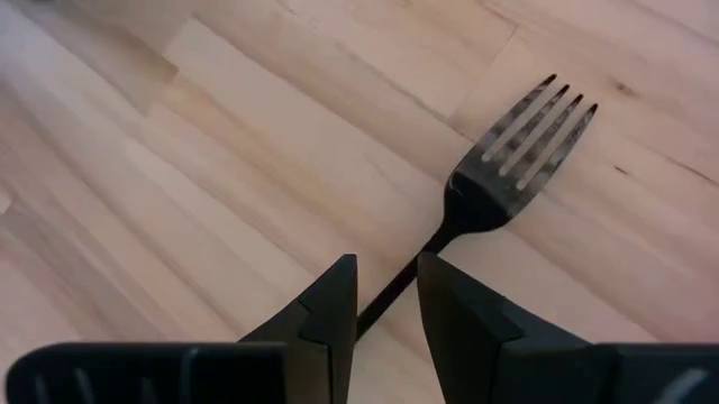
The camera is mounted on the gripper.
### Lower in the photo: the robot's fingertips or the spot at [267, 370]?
The spot at [267, 370]

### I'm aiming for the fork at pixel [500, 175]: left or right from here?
right

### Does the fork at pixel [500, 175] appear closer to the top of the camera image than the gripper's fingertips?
Yes

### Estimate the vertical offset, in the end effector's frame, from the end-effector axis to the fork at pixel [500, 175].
Up: 2.3 centimetres

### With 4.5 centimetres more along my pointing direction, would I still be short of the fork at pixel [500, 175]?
No

